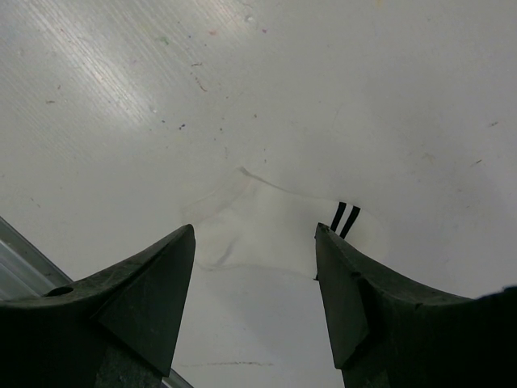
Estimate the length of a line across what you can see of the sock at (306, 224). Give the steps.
Actual span ≈ 19.1 cm
Endpoints: (182, 215), (383, 231)
Span in the image = √((383 - 182)² + (231 - 215)²) = 202 px
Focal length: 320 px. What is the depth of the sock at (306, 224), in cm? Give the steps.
Distance = focal length · actual span / span in the image = 320 · 19.1 / 202 = 30.3 cm
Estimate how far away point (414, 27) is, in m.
0.260
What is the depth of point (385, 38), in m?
0.261
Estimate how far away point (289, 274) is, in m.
0.313
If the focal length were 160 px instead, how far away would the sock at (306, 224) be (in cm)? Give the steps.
Distance = focal length · actual span / span in the image = 160 · 19.1 / 202 = 15.1 cm
